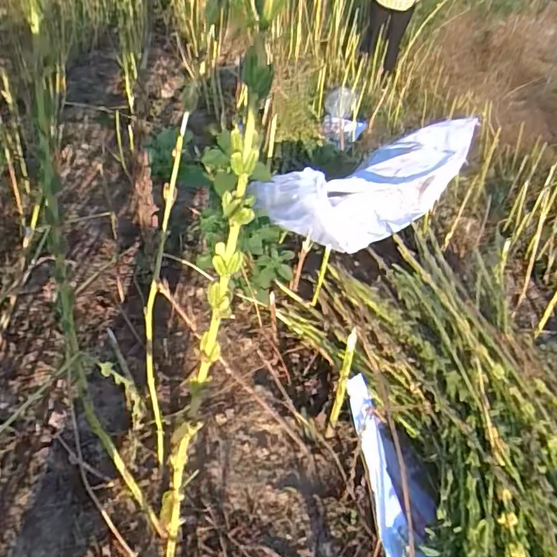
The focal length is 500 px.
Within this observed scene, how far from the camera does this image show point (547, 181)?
2223 millimetres

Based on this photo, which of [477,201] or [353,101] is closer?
[477,201]

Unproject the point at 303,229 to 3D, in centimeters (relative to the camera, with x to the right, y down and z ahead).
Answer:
(7.6, -15.3, 154.5)

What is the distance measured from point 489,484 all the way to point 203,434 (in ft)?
2.250

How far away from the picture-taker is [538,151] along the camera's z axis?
2.369 m

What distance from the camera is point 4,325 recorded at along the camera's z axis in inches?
59.99

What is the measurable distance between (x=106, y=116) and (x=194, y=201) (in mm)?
921

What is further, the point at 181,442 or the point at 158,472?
the point at 158,472

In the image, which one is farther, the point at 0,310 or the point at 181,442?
the point at 0,310

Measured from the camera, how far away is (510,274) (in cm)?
200.5

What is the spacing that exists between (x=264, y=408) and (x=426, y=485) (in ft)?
1.500

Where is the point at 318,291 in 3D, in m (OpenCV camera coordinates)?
(0.124, 0.041, 1.561)

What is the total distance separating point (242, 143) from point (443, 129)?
1585 mm

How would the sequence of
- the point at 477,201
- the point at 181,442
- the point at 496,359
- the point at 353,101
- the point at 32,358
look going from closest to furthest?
the point at 181,442, the point at 496,359, the point at 32,358, the point at 477,201, the point at 353,101

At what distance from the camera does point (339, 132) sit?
257.7 centimetres

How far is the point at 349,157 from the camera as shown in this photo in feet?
8.237

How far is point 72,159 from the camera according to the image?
93.59 inches

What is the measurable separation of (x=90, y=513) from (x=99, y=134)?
1.937 m

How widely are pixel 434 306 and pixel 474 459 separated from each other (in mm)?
434

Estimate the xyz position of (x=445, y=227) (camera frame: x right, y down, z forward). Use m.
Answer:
(0.702, -0.213, 2.097)

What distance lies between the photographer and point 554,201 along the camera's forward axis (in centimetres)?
214.5

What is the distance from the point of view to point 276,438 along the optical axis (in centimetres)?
133.0

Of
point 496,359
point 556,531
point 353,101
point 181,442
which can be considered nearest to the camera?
point 181,442
